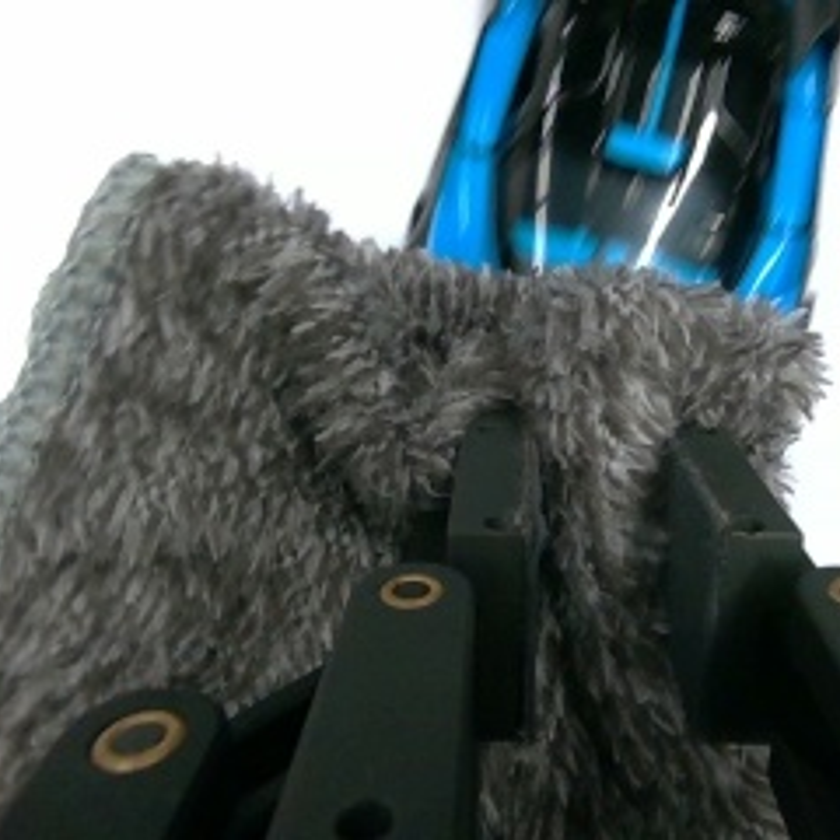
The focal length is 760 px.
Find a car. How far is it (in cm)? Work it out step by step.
Pixel: (631, 145)
Edges: (459, 105), (820, 156)
Size in the image = √((820 − 459)² + (156 − 105)²) = 365 px
True size ≈ 6.4 cm
Distance = focal length × true size ÷ size in the image = 760 × 6.4 ÷ 365 = 13.3 cm
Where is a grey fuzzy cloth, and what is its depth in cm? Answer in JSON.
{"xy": [127, 547], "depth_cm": 9.0}
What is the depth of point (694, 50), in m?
0.137
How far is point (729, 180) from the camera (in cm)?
13.6
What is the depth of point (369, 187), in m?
0.151
